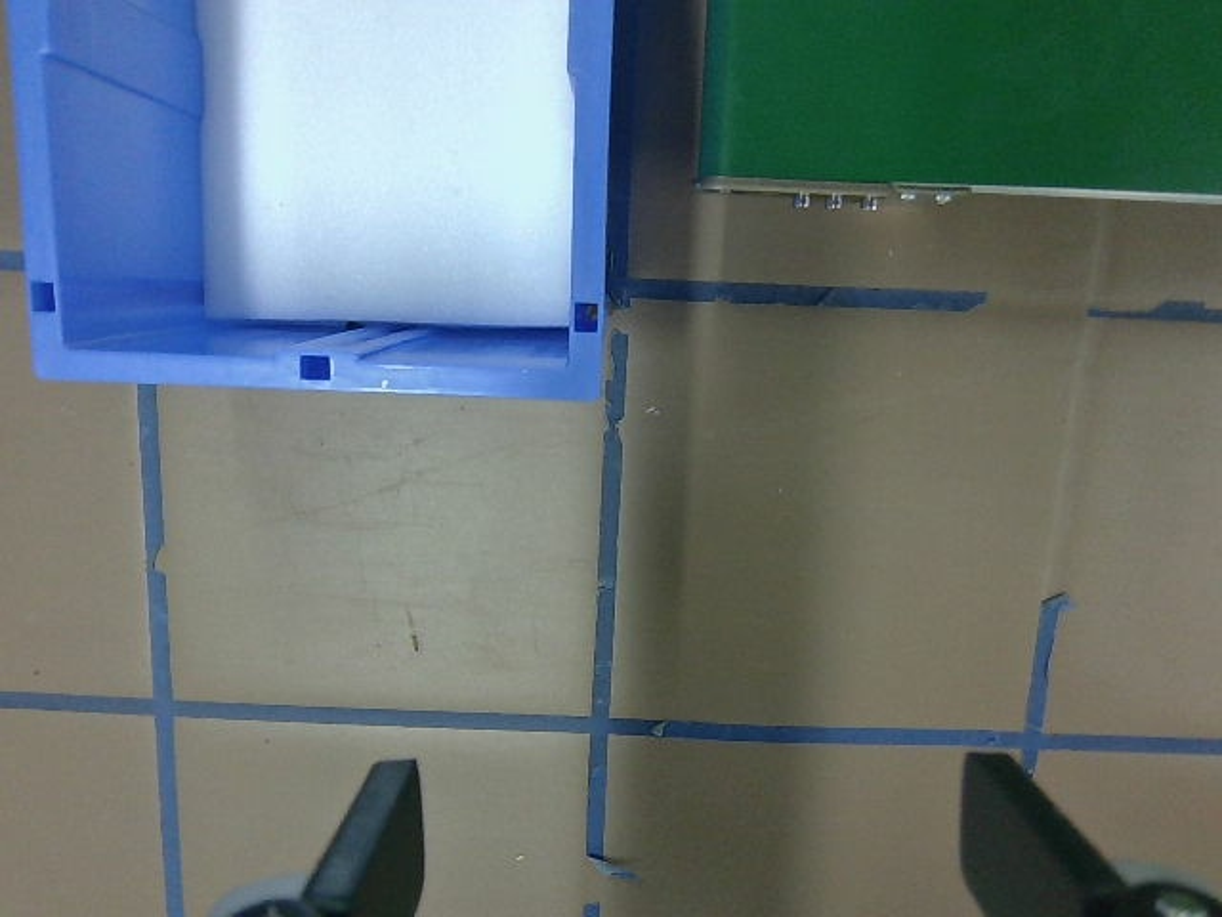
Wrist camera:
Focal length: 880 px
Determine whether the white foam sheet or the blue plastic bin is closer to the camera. The blue plastic bin.
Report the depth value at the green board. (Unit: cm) ~35.4cm.
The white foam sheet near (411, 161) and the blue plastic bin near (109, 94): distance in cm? ~12.0cm.
